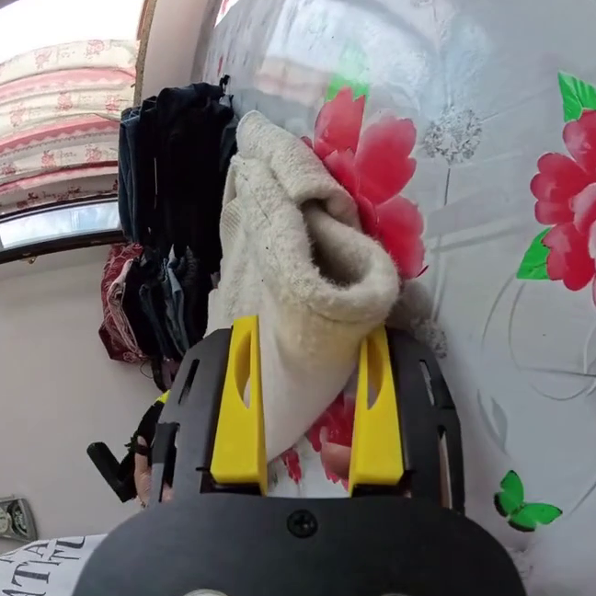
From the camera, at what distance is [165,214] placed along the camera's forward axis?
2.097ft

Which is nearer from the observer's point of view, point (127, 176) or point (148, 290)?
point (127, 176)

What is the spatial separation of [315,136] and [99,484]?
6.958 ft

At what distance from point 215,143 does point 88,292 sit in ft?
7.317

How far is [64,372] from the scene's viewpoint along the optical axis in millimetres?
1452

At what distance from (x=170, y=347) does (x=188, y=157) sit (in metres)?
0.774

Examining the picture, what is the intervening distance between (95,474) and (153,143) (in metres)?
1.956

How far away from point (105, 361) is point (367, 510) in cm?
226.3

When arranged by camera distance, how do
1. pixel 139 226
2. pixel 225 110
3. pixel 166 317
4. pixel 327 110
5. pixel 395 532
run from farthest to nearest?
1. pixel 166 317
2. pixel 139 226
3. pixel 225 110
4. pixel 327 110
5. pixel 395 532

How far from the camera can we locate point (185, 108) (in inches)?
19.53

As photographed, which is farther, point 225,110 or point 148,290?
point 148,290

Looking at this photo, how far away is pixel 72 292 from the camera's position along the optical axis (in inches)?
72.53

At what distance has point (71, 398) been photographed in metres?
1.367

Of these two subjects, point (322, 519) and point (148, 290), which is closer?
point (322, 519)

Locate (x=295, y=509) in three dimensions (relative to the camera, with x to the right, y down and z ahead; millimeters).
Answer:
(0, 44, 43)

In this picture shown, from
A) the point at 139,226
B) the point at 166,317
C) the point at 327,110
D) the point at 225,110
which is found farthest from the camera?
the point at 166,317

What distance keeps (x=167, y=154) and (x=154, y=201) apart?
0.495 ft

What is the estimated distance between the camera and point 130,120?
1.598 feet

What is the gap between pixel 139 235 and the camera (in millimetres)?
702

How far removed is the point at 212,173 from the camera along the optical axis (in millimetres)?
582

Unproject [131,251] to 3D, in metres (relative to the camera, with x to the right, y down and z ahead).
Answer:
(-1.266, -0.379, 1.717)

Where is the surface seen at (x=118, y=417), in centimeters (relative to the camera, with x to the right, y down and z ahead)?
(-130.3, 83.3, 145.8)

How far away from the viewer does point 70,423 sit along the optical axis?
1.262 metres
